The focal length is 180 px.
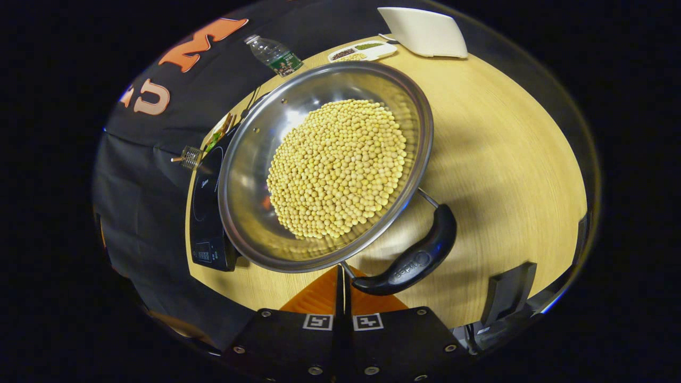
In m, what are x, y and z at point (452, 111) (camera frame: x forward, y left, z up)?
(0.160, -0.153, 0.144)

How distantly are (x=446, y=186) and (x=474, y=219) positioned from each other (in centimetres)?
5.1

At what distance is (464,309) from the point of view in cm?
11.9

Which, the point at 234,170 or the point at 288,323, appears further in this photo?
the point at 234,170

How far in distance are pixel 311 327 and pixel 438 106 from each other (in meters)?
0.285

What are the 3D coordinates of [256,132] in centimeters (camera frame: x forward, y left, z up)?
(21.3, 11.6, 12.4)

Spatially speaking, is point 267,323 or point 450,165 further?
point 450,165

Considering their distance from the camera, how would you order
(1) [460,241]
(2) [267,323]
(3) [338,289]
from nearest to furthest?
(2) [267,323]
(3) [338,289]
(1) [460,241]

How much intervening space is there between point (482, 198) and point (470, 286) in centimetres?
10.7

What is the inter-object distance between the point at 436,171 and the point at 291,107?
0.696 ft

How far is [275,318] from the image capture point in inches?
2.47

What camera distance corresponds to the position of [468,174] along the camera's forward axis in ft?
0.484

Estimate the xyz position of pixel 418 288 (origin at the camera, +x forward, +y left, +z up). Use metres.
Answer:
(0.154, -0.088, -0.097)

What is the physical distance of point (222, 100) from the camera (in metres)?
0.467

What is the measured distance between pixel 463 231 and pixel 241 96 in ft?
2.706

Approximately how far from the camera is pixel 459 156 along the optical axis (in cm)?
15.5

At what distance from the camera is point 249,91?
19.34 inches

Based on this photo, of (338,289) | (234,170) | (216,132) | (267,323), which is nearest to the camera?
(267,323)

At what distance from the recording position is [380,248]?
18.0 centimetres

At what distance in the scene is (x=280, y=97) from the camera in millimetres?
190

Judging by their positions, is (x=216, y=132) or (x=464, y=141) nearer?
(x=464, y=141)

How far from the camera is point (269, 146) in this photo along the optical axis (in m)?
0.230

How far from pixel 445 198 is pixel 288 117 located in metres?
0.234
